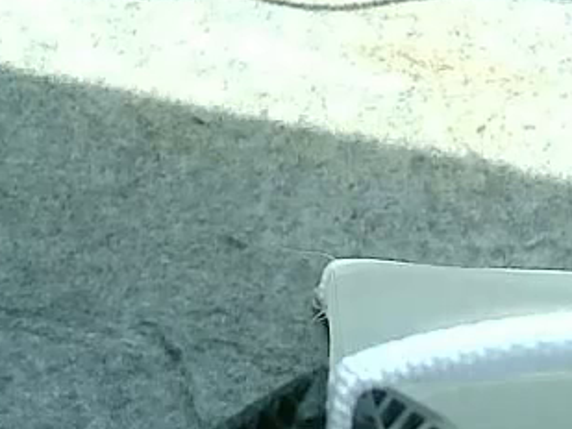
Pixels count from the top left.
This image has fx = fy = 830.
> What's the distance from my viewpoint to the point at (532, 256)?
Depth: 31.1cm.
> How far from the point at (422, 65) is the point at (517, 12)?
roughly 4.8cm
> depth from camera for the point at (422, 65)
Roughly 34.3cm.
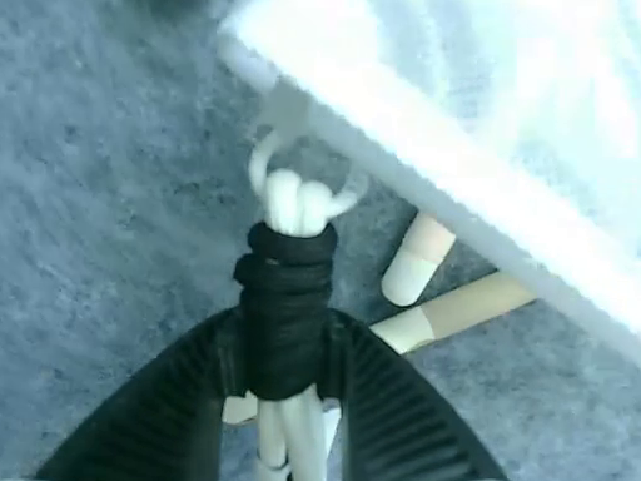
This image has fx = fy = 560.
> What's the distance from my viewpoint to the point at (183, 434)?
Depth: 9.0cm.
> How far from the point at (582, 320) is the point at (55, 263)?
roughly 14.7cm
> depth from camera for the point at (627, 21)
Roughly 14.3cm.
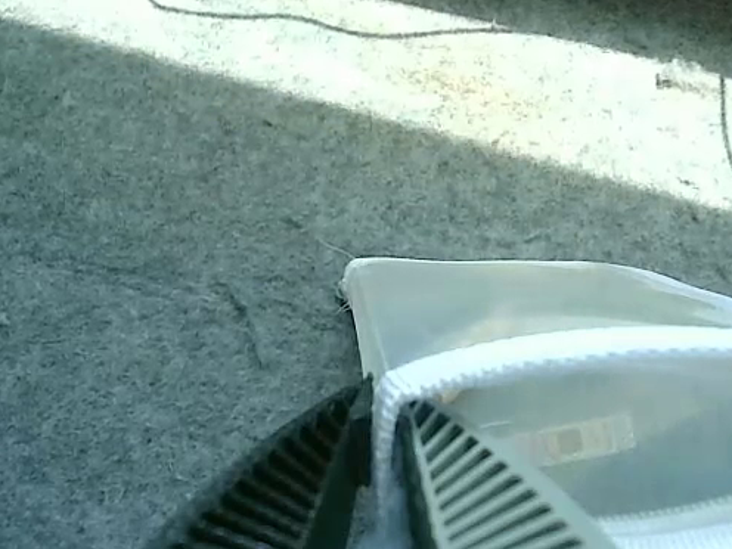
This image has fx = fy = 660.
> What's the distance from my viewpoint to the point at (191, 137)?
Depth: 32.6cm.
> How far from the point at (524, 71) is the point at (80, 539)?
roughly 29.6cm
> depth from camera for the point at (80, 539)
Roughly 27.6cm.
